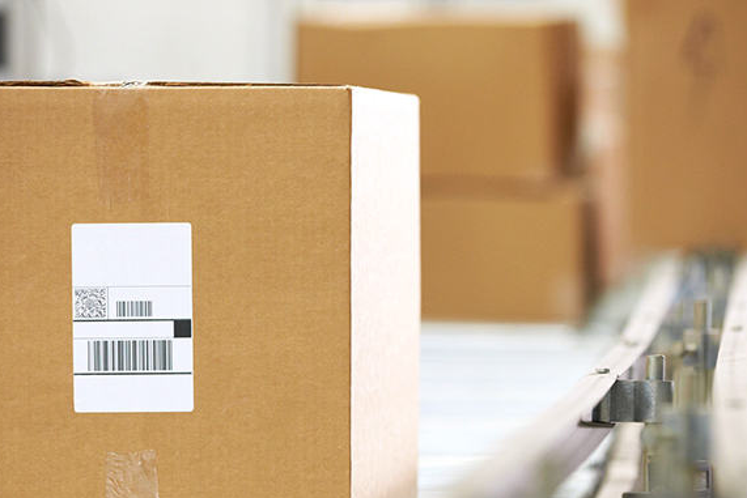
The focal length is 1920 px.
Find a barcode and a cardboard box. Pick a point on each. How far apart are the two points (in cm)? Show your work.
Barcode: at (130, 356), depth ≈ 156.9 cm
Cardboard box: at (249, 341), depth ≈ 155.3 cm
Difference across the image ≈ 9.9 cm
Depth difference = 156.9 − 155.3 = 1.6 cm
Distance = √(difference across the image² + depth difference²) = √(9.9² + 1.6²) = 10.0 cm
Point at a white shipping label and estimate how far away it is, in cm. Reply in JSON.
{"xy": [132, 318], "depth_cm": 156.9}
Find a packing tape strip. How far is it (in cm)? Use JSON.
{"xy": [121, 144], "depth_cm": 155.5}
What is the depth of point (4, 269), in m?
1.570
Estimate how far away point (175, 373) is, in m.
1.559
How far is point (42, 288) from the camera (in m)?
1.571
